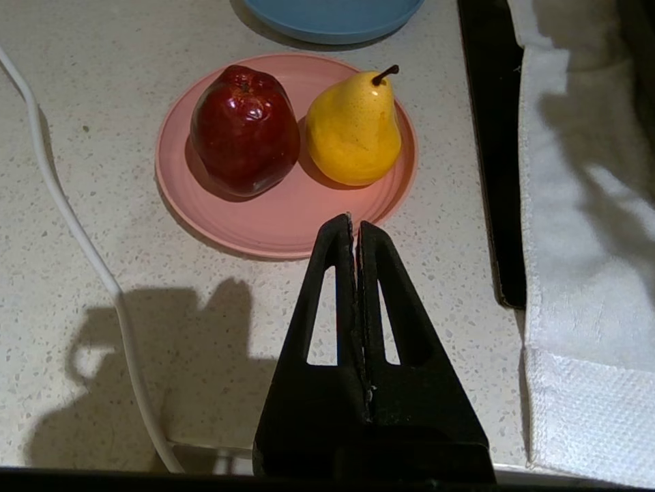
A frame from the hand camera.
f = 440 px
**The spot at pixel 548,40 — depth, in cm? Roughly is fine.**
Close to 44 cm.

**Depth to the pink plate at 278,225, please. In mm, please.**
I'd say 324 mm.

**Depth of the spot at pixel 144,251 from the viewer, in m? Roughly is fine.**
That's 0.31 m.

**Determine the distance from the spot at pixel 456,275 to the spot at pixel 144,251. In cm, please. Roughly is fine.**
It's about 22 cm.

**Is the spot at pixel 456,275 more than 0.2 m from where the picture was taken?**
Yes

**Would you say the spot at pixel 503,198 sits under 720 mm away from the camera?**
Yes

